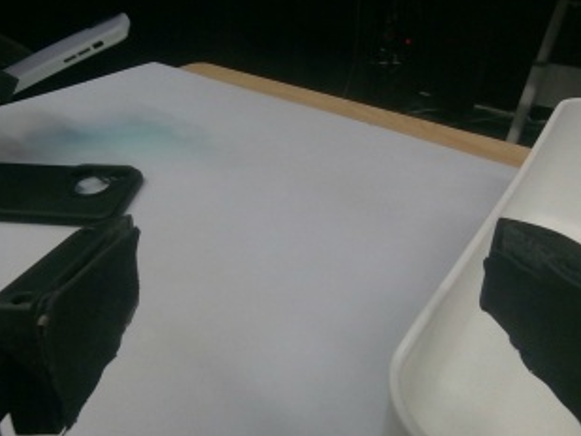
<question>Determine whether pixel (241, 113) or pixel (439, 10) is closer to the camera. Tell me briefly.</question>
<answer>Pixel (241, 113), it seems.</answer>
<question>Determine whether pixel (247, 51) or pixel (271, 337) is closer to the camera. Tell me briefly.</question>
<answer>Pixel (271, 337), it seems.</answer>
<question>Determine whether pixel (59, 134) or pixel (59, 190) is closer to the camera. Tell me briefly.</question>
<answer>Pixel (59, 190), it seems.</answer>
<question>Kindly provide the distance between pixel (59, 134) and pixel (266, 68). Tell me briefly.</question>
<answer>About 129.2 centimetres.</answer>
<question>Checking: how far is pixel (266, 68) from my camera right now? Tell me briefly.</question>
<answer>Around 161.4 centimetres.</answer>
<question>Roughly how far is pixel (247, 51) from pixel (59, 190) in the actual scene? Answer in a sentence.</question>
<answer>The distance is about 139.3 centimetres.</answer>
